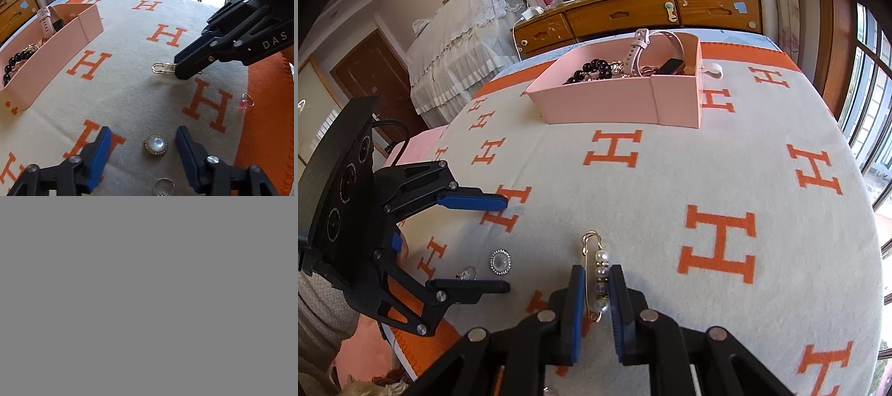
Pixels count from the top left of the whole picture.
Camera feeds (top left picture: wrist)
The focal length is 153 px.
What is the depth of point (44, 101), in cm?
15.8
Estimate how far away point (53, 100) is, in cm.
15.8
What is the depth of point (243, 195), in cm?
5.3
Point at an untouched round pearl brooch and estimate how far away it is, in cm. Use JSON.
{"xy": [155, 144], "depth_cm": 12.0}
